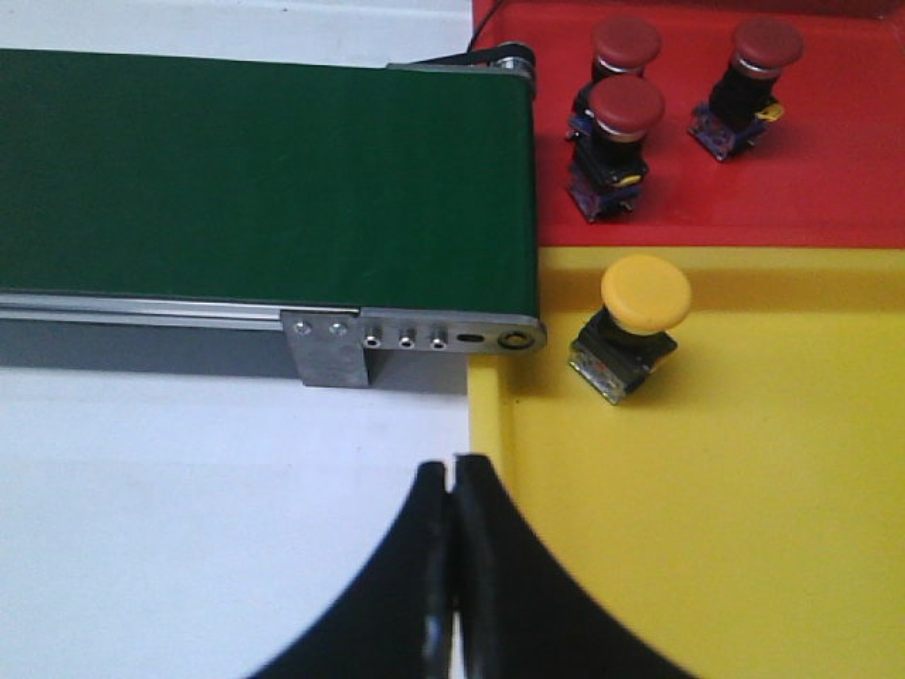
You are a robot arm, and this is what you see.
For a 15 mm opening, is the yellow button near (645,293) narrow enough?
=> No.
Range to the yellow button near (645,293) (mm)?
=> 294 mm.
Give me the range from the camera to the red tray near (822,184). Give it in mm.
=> 430 mm.
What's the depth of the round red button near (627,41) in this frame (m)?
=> 0.378 m.
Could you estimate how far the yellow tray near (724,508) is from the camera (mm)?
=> 324 mm.
